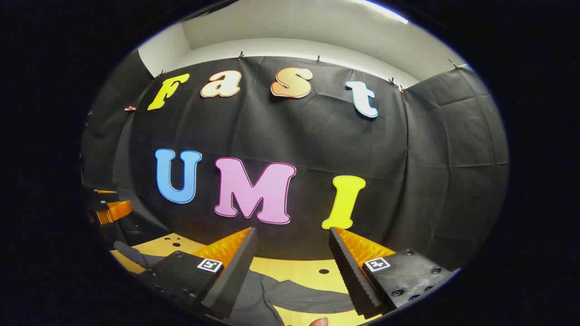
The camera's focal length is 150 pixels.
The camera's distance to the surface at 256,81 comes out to 653 mm.
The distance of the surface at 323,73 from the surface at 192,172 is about 952 mm.
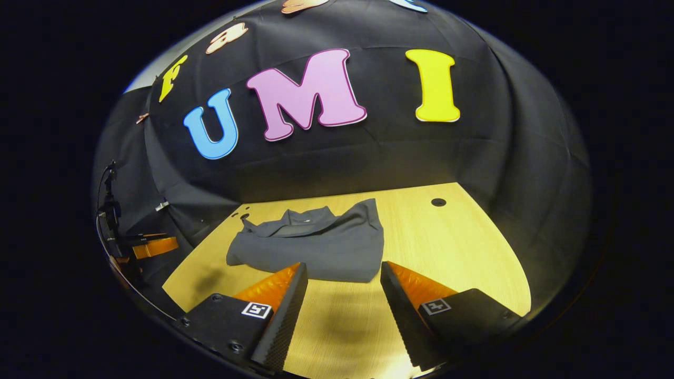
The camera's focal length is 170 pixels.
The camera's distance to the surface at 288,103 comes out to 443 mm.
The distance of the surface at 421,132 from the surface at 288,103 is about 439 mm.
